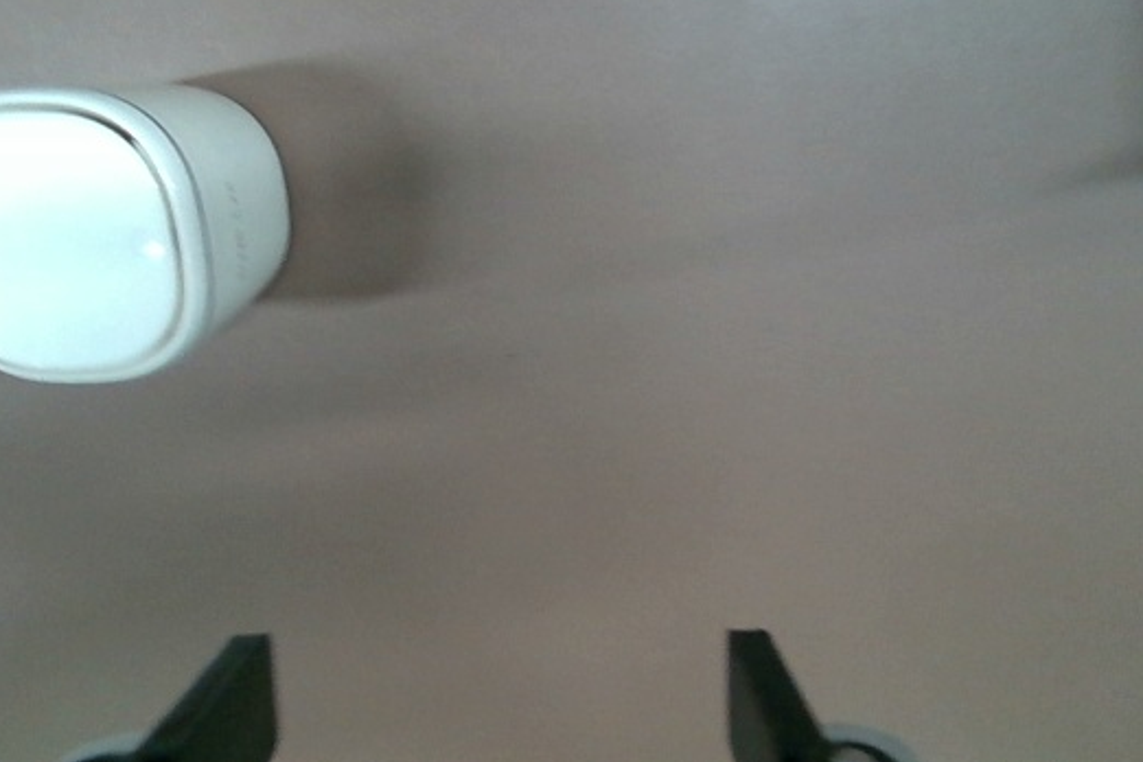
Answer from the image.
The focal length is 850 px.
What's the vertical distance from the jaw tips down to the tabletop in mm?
I'd estimate 350 mm.

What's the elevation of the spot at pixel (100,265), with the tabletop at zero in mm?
Its height is 136 mm.

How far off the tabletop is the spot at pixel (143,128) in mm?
Its height is 134 mm.

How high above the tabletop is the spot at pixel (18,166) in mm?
It's 138 mm up.

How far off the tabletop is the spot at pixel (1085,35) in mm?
Its height is 0 mm.

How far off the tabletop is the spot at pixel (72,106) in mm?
Its height is 137 mm.

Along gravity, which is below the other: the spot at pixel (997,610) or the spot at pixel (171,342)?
It's the spot at pixel (997,610).

